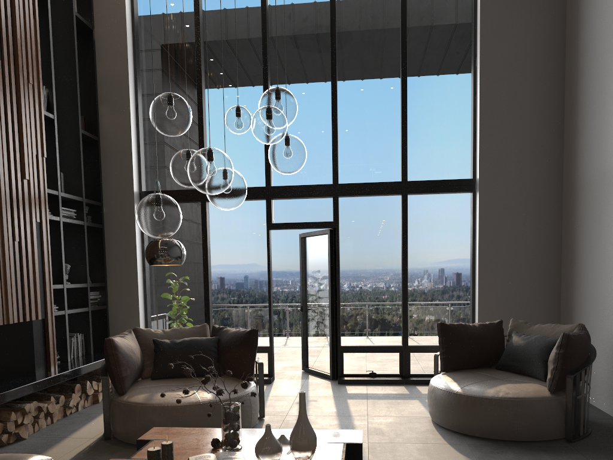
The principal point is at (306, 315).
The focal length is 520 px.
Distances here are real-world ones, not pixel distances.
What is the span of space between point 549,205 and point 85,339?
19.0 ft

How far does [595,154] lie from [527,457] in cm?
324

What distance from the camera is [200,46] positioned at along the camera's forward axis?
261 inches

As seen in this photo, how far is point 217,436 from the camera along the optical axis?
341 centimetres

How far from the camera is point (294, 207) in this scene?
676cm

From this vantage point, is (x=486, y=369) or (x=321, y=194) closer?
(x=486, y=369)

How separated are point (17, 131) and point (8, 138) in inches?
5.9

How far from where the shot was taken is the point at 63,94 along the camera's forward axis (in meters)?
6.20

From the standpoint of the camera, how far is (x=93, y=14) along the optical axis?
258 inches

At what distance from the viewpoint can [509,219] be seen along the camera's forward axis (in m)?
6.23

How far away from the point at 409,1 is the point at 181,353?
5.06 meters

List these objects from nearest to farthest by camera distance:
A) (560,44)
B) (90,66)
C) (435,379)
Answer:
(435,379)
(560,44)
(90,66)

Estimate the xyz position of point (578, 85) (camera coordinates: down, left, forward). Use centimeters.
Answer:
(-248, -294, 566)

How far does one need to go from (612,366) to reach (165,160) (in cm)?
572

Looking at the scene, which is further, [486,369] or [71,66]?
[71,66]

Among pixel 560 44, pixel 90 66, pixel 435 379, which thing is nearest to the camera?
pixel 435 379

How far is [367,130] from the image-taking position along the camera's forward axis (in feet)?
21.6

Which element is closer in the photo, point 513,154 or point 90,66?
point 513,154

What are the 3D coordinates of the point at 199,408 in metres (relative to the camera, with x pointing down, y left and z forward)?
(0.76, 0.88, 4.29)

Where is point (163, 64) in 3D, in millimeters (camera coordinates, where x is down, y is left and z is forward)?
(-3246, 1860, 6797)

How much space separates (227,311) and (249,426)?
102 inches

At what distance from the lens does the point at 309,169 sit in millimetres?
6701

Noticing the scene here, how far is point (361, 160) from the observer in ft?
21.7
